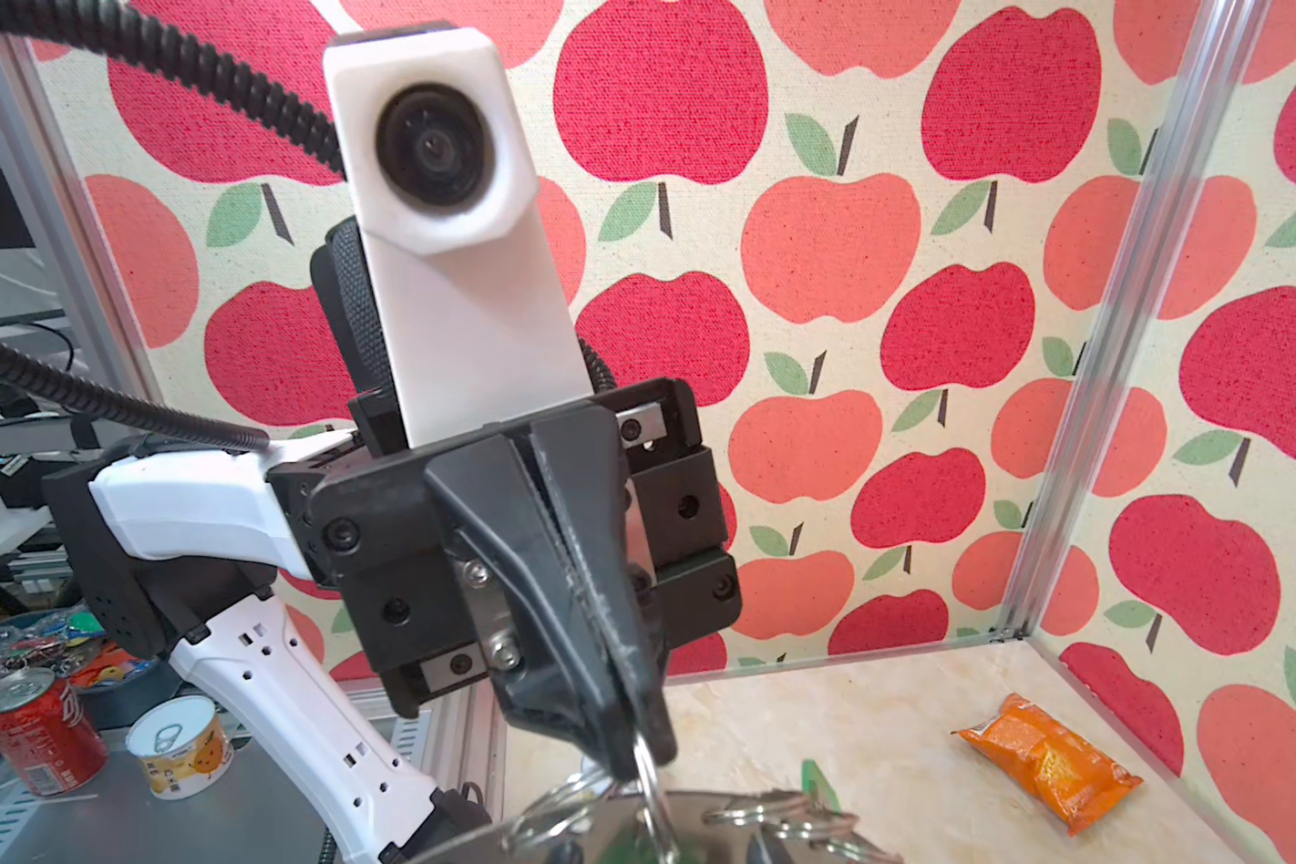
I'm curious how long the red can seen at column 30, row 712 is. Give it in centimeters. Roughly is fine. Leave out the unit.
12
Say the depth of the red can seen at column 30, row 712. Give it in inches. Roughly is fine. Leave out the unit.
23
